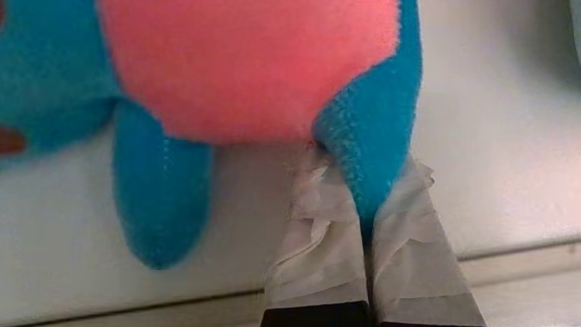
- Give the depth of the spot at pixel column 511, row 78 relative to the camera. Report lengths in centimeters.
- That's 18.6 centimeters.
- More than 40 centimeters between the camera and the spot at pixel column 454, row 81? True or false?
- false
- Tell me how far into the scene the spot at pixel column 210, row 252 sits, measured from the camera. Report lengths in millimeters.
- Somewhere near 169 millimeters.
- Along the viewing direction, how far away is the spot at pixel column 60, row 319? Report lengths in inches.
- The depth is 6.6 inches.
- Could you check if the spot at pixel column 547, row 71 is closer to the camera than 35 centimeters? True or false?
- true
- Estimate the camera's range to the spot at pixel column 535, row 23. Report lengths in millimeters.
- 187 millimeters, roughly.
